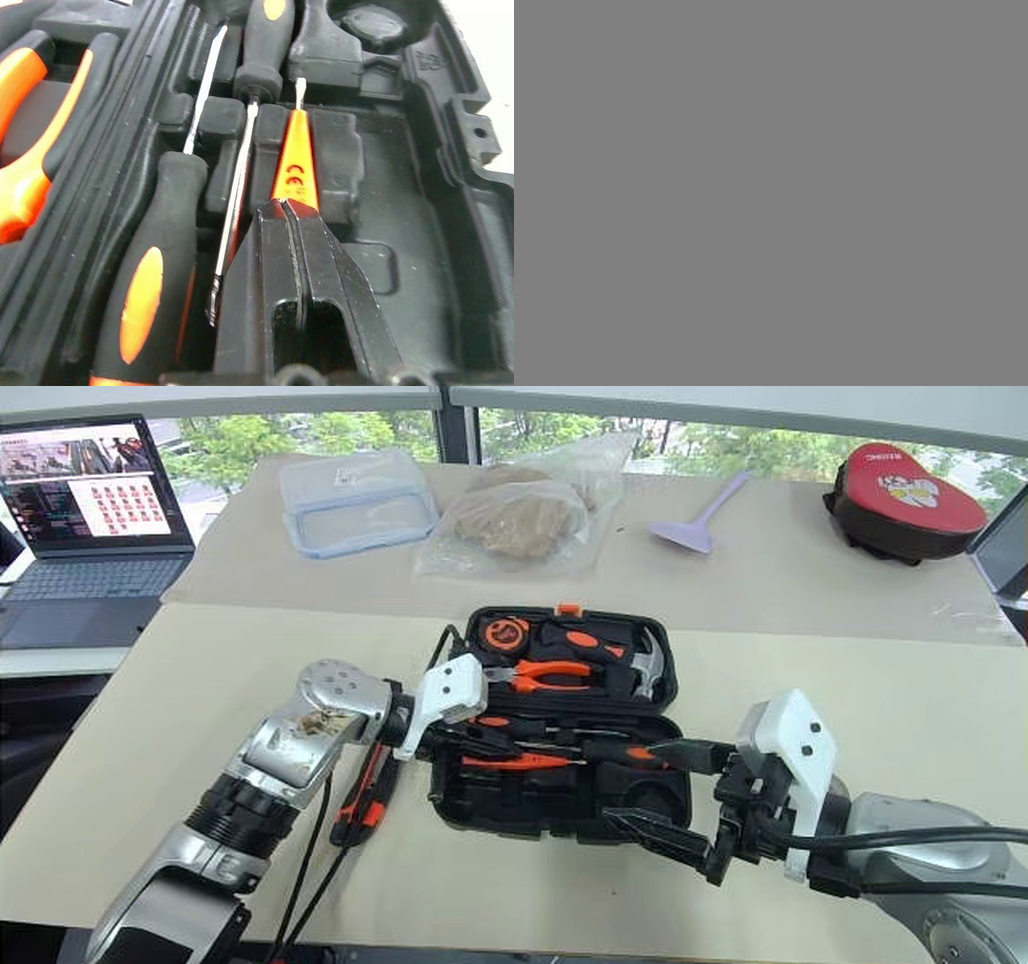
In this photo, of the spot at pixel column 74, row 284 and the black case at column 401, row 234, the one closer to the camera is the spot at pixel column 74, row 284.
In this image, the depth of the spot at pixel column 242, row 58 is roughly 0.16 m.
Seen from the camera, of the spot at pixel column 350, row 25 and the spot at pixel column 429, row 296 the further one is the spot at pixel column 350, row 25.
